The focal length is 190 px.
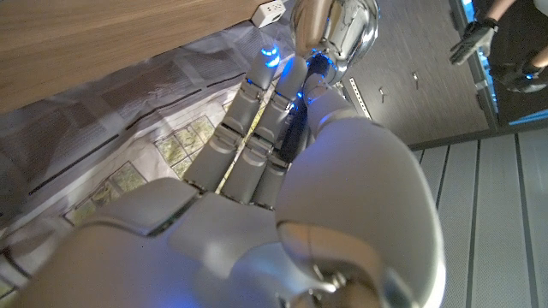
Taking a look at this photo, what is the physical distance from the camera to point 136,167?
46.0cm

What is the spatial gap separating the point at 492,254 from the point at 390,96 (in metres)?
1.319

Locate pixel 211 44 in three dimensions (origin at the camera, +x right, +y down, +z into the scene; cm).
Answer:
(-23.8, -39.0, 69.2)

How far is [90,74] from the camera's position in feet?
1.510

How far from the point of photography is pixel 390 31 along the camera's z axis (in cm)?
155.6

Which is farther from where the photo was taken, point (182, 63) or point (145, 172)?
point (182, 63)

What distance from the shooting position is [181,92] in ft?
1.819

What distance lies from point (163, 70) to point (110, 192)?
33.9 cm

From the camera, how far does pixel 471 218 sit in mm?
1181

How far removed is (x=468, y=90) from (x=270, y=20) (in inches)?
64.87

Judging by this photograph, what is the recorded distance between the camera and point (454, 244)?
1.127 meters

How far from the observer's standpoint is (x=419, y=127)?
1820 mm

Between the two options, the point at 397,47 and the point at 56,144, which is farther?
the point at 397,47

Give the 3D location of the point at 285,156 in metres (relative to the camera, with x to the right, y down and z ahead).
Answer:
(0.005, -0.003, 0.121)

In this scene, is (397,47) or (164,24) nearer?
(164,24)

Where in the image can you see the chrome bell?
[336,25]

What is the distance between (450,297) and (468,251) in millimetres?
279

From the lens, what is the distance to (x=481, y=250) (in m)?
1.040
